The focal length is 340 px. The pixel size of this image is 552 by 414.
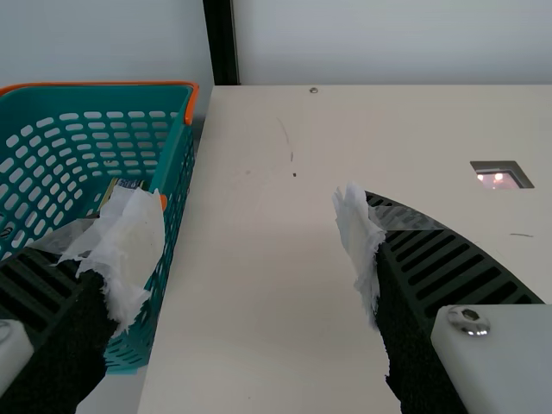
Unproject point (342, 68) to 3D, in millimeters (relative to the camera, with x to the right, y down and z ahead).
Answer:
(109, -217, 547)

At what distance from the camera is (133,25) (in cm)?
50.4

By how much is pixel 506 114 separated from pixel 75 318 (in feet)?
1.882

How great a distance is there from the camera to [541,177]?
1.310 feet

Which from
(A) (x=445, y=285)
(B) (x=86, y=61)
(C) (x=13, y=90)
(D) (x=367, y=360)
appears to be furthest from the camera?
(B) (x=86, y=61)

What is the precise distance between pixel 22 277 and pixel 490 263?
0.384 ft

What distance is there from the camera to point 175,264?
0.321 m

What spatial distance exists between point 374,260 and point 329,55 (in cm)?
50.5

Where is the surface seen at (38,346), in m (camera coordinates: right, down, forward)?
(-0.049, 0.030, 0.069)

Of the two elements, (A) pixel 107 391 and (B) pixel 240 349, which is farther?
(A) pixel 107 391

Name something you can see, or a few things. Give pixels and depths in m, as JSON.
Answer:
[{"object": "teal basket", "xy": [177, 194], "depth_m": 0.348}]

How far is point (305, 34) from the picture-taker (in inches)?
20.07

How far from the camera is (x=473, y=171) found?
0.405 metres

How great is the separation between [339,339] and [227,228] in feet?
0.501

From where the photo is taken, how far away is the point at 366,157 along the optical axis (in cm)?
41.9

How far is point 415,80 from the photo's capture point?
1.840 feet

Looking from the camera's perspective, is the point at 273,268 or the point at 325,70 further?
the point at 325,70

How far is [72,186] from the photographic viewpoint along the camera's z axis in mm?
518
